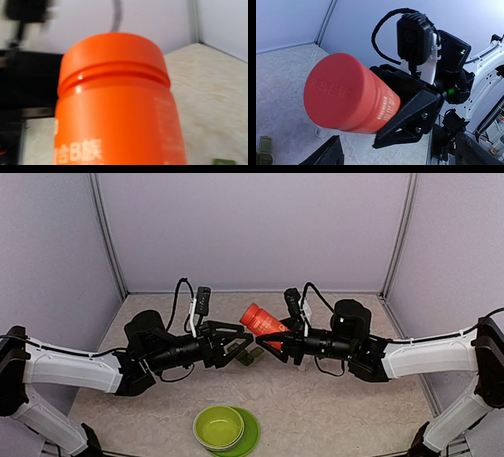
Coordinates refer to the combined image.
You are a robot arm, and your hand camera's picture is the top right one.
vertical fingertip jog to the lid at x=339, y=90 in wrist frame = Up by 3.9cm
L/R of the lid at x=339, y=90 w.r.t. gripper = Left
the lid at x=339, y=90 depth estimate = 8.2cm
